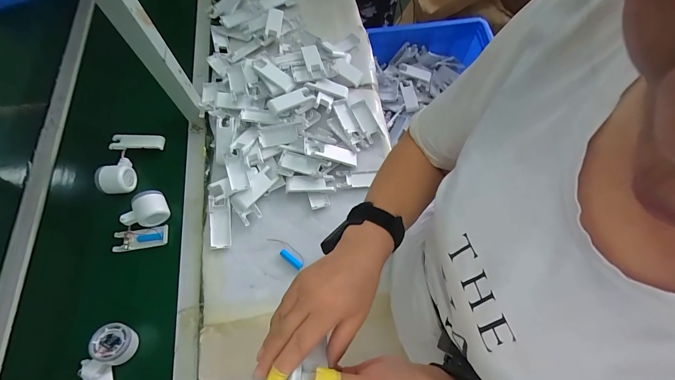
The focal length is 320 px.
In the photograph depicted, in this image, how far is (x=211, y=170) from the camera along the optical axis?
0.67 m

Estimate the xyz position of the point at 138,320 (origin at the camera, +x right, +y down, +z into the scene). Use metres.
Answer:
(-0.370, 0.243, 0.588)

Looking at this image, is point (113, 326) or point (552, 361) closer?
point (552, 361)

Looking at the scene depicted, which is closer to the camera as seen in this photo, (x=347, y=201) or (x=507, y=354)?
(x=507, y=354)

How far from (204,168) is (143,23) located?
11.57 inches

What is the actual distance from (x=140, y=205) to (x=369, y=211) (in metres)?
0.48

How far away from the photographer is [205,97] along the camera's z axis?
728mm

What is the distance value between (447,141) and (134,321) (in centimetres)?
62.4

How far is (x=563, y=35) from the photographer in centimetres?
21.8

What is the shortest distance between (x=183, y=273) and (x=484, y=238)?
548mm

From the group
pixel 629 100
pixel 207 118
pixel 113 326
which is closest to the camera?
pixel 629 100

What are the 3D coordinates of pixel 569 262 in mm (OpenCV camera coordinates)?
(151, 47, 206)

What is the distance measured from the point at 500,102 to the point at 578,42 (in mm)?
60

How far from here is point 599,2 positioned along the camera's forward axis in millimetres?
202

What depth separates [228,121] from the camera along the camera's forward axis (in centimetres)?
68.6

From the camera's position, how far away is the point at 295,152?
674 mm

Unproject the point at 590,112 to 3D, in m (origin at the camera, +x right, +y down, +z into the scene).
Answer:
(0.164, -0.050, 0.205)

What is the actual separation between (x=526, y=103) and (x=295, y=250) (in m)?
0.48

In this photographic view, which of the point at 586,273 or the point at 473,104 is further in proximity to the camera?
the point at 473,104

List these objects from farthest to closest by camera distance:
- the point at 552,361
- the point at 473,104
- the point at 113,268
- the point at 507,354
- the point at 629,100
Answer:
the point at 113,268 → the point at 473,104 → the point at 507,354 → the point at 552,361 → the point at 629,100

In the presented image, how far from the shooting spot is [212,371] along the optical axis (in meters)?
0.54

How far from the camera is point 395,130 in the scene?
36.49 inches

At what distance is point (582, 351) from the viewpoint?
196 millimetres
